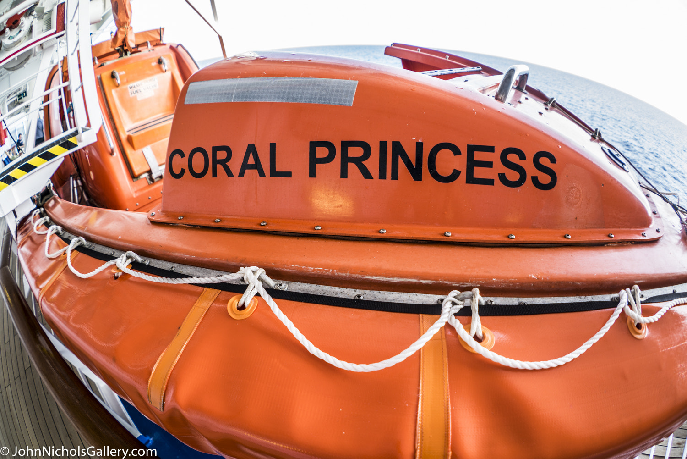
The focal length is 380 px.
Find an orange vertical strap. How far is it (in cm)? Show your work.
Pixel: (177, 348)
Opposite edges: (149, 400), (209, 289)
Apparent size = √((209 - 149)² + (400 - 289)²) = 126 px
Real size ≈ 23.5 cm
Depth = focal length · real size / apparent size = 380 · 23.5 / 126 = 70.9 cm
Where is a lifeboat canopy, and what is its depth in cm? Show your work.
Pixel: (390, 155)
Opposite edges: (170, 134), (637, 182)
Apparent size = √((637 - 170)² + (182 - 134)²) = 469 px
Real size ≈ 98.3 cm
Depth = focal length · real size / apparent size = 380 · 98.3 / 469 = 79.6 cm
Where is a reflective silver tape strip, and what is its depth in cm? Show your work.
Pixel: (273, 90)
Opposite edges: (187, 91), (354, 90)
Apparent size = √((354 - 187)² + (91 - 90)²) = 167 px
Real size ≈ 37.5 cm
Depth = focal length · real size / apparent size = 380 · 37.5 / 167 = 85.3 cm
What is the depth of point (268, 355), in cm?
66.5
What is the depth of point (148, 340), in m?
0.731
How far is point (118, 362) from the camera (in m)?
0.729
